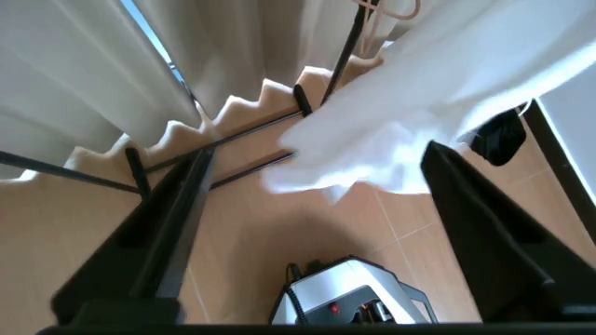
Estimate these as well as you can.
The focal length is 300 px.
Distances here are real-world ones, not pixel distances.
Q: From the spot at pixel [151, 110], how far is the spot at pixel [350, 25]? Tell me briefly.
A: ~0.77 meters
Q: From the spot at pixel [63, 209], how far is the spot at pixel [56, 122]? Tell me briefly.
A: ~0.49 meters
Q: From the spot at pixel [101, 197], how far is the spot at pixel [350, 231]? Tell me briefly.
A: ~1.04 meters
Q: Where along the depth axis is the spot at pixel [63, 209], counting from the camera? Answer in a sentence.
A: The camera is 1.22 meters from the spot at pixel [63, 209].
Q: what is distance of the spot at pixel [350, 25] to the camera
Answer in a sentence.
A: It's roughly 1.06 meters from the lens.
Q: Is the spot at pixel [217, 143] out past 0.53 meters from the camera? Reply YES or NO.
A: YES
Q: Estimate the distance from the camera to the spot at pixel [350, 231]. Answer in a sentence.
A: Its depth is about 1.29 meters.
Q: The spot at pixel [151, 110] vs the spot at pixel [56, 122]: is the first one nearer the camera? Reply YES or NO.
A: NO
